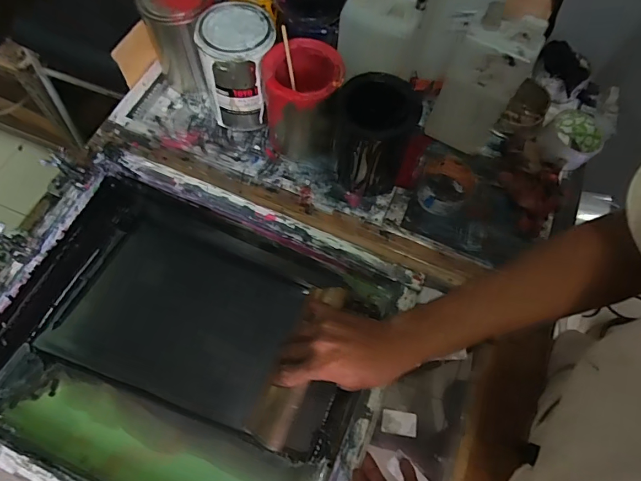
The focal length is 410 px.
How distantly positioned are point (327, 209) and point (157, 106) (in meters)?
0.33

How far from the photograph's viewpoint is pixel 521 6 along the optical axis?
0.68 metres

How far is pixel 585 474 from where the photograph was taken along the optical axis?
11.20 inches

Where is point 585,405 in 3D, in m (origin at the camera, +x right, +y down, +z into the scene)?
(0.217, 0.135, 0.336)

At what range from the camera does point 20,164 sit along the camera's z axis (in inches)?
55.24

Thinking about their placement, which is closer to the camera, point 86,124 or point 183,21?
point 183,21

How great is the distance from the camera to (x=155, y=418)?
481 mm

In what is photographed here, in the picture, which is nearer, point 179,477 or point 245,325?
point 179,477

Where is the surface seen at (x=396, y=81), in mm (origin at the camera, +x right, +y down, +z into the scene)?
(99, -206, 533)

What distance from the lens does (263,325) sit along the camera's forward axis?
542 mm

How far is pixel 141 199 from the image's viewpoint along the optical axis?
1.961ft

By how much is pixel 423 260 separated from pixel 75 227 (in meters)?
0.49

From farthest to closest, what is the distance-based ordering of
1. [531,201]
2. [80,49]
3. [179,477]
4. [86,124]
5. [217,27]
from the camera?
[86,124] → [80,49] → [531,201] → [217,27] → [179,477]

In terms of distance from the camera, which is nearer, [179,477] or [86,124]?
[179,477]

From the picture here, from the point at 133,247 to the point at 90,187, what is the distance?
0.10 metres

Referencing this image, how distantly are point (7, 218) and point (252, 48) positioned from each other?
4.123 ft

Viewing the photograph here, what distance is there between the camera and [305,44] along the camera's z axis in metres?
0.55

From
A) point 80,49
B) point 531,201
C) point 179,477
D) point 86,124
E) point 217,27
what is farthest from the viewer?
point 86,124

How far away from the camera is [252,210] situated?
0.56 metres

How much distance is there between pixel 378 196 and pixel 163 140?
0.34 m

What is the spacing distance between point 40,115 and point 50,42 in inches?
18.90

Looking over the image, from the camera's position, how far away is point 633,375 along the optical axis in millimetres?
287

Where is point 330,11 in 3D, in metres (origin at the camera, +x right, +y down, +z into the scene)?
(0.014, -0.313, 0.563)
